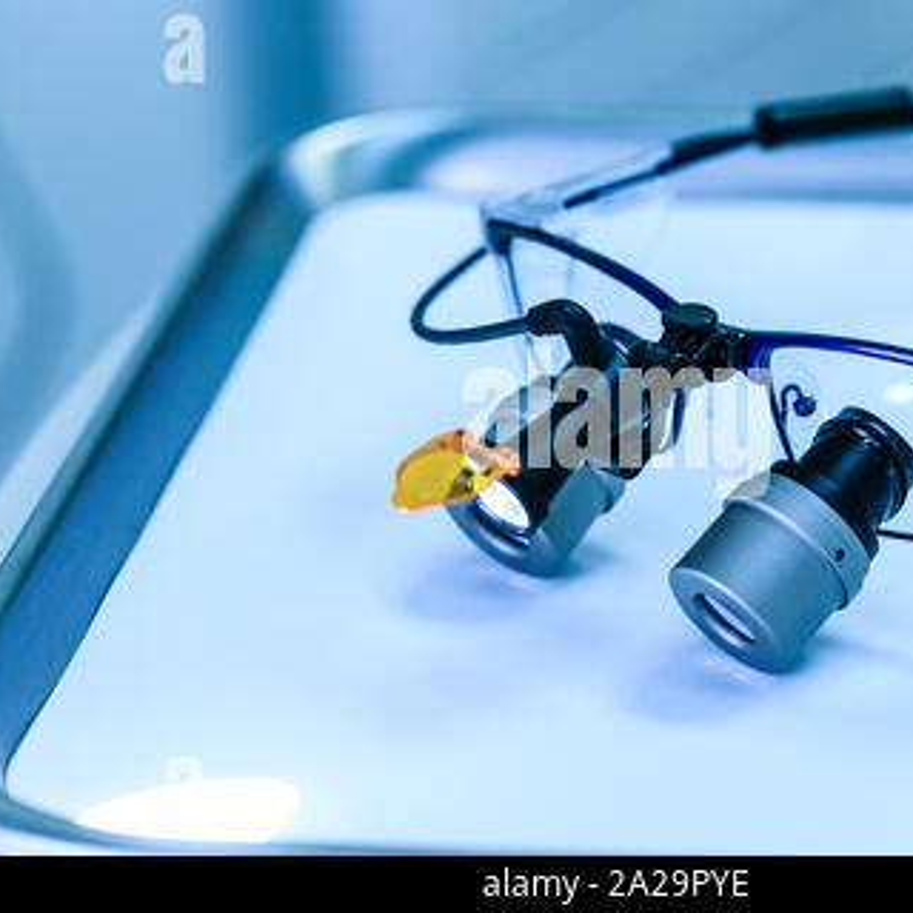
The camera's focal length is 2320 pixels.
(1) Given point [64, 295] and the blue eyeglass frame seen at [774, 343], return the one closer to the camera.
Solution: Should be the blue eyeglass frame seen at [774, 343].
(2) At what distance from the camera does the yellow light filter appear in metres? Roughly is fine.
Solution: The depth is 0.44 m.
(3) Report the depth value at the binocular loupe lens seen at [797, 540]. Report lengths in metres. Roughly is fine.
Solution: It's roughly 0.44 m from the lens.
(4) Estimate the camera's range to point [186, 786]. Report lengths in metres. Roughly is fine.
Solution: Around 0.44 m.
